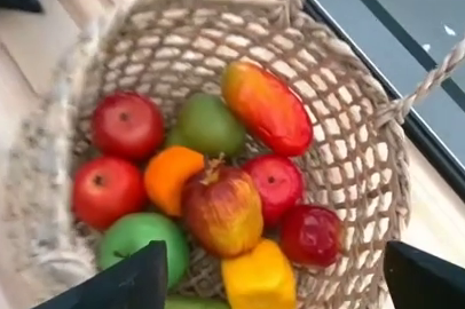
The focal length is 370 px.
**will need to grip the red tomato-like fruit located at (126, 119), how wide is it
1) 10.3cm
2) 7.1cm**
2

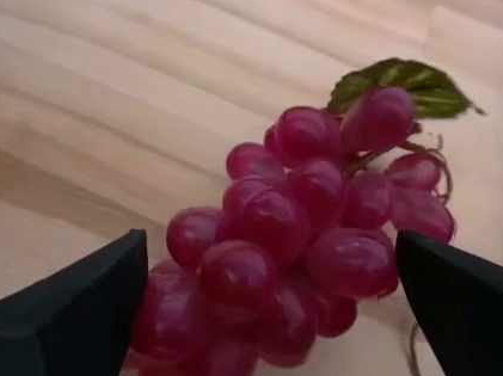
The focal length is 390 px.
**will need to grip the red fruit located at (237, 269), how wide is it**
1.9cm

